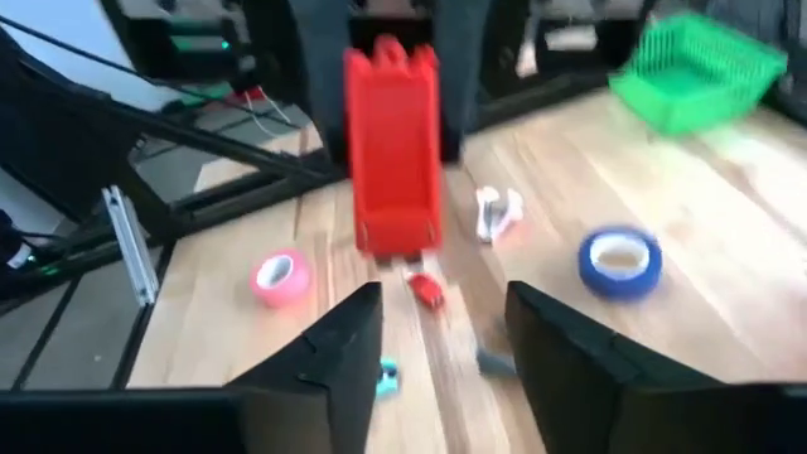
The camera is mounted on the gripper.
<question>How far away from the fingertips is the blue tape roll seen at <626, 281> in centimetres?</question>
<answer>26 centimetres</answer>
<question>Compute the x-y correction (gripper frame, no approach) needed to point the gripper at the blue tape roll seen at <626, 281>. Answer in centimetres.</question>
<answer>right by 16 centimetres, down by 10 centimetres</answer>
